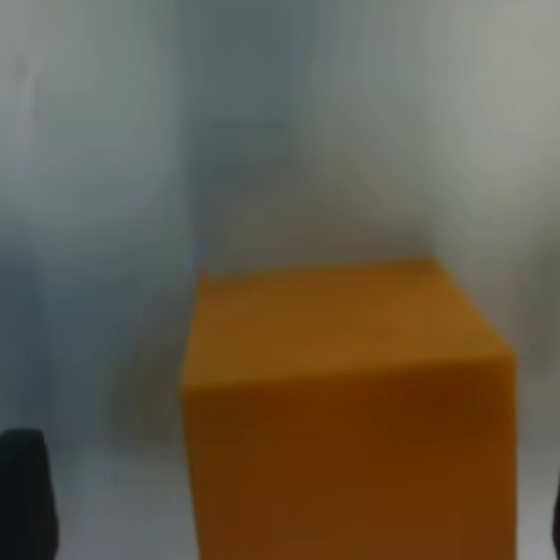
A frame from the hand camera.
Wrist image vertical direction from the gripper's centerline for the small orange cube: up
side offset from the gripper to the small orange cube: right by 0.003 metres
